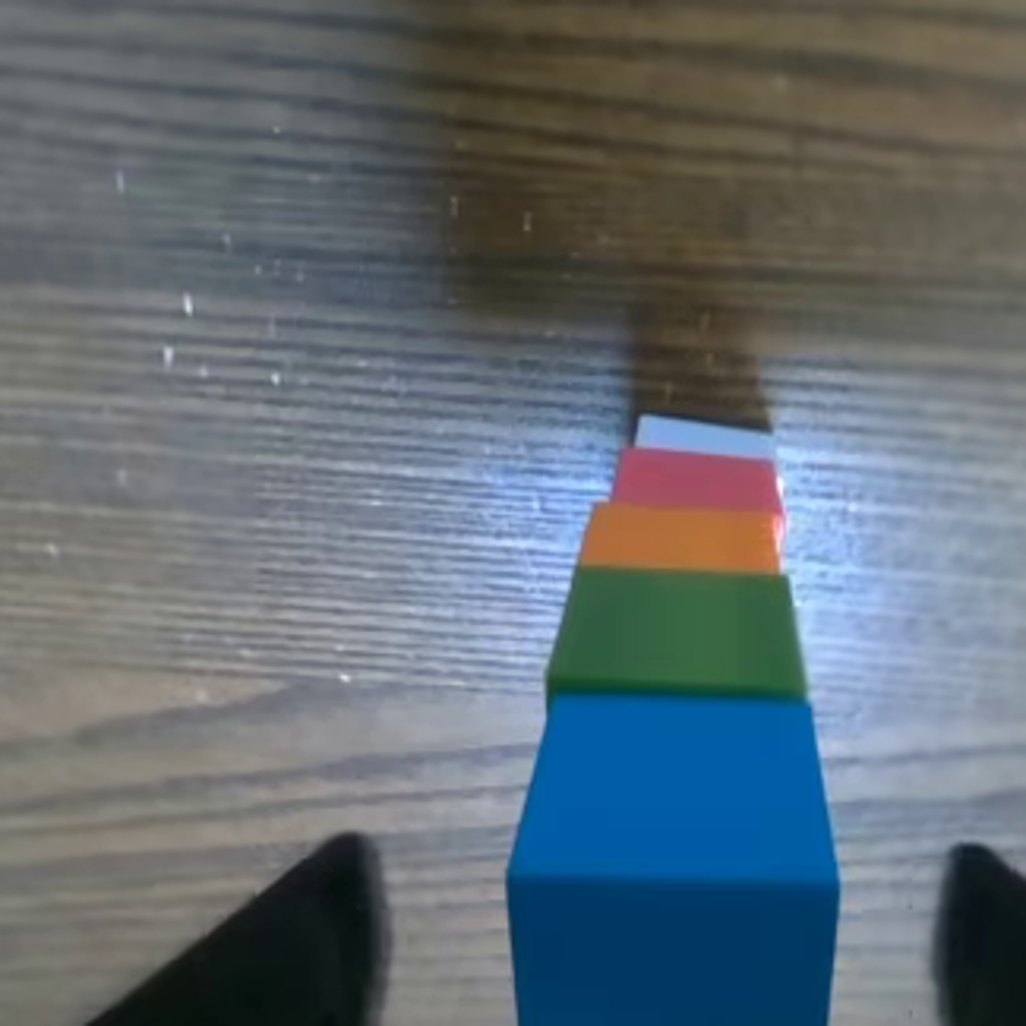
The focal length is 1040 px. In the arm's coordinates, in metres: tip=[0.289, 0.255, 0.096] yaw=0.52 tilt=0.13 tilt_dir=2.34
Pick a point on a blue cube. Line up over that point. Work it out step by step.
Blue cube: at (670, 879)
Where the gripper would land: (658, 896)
Gap right in the picture ≈ 0.001 m
Gap up in the picture ≈ 0.016 m
Picture right, in the arm's axes = (cos(yaw), sin(yaw)) = (cos(0.52), sin(0.52)) = (0.868, 0.497)
Picture up, in the arm's axes = (-sin(yaw), cos(yaw)) = (-0.497, 0.868)
Move = gap right × picture right + gap up × picture up = 0.001 × (0.868, 0.497) + 0.016 × (-0.497, 0.868) = (-0.007, 0.014) m
Target = tip + move = (0.289, 0.255) + (-0.007, 0.014) = (0.282, 0.269) m
Length of the move = √((-0.007)² + 0.014²) = 0.016 m
Lined up before the move (within 0.02 m)? 0.016 < 0.02, so yes
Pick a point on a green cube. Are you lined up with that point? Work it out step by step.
Green cube: at (670, 632)
Where the gripper would land: (658, 896)
Gap right in the picture ≈ 0.001 m
Gap up in the picture ≈ 0.019 m
Picture right, in the arm's axes = (cos(yaw), sin(yaw)) = (cos(0.52), sin(0.52)) = (0.868, 0.497)
Picture up, in the arm's axes = (-sin(yaw), cos(yaw)) = (-0.497, 0.868)
Move = gap right × picture right + gap up × picture up = 0.001 × (0.868, 0.497) + 0.019 × (-0.497, 0.868) = (-0.009, 0.017) m
Target = tip + move = (0.289, 0.255) + (-0.009, 0.017) = (0.280, 0.272) m
Length of the move = √((-0.009)² + 0.017²) = 0.019 m
Lined up (within 0.02 m)? 0.019 < 0.02, so yes
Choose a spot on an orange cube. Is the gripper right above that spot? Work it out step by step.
Orange cube: at (655, 538)
Where the gripper would land: (658, 896)
Gap right in the picture ≈ -0.003 m
Gap up in the picture ≈ 0.021 m
Picture right, in the arm's axes = (cos(yaw), sin(yaw)) = (cos(0.52), sin(0.52)) = (0.868, 0.497)
Picture up, in the arm's axes = (-sin(yaw), cos(yaw)) = (-0.497, 0.868)
Move = gap right × picture right + gap up × picture up = -0.003 × (0.868, 0.497) + 0.021 × (-0.497, 0.868) = (-0.013, 0.017) m
Target = tip + move = (0.289, 0.255) + (-0.013, 0.017) = (0.276, 0.272) m
Length of the move = √((-0.013)² + 0.017²) = 0.021 m
Lined up (within 0.02 m)? 0.021 ≥ 0.02, so no
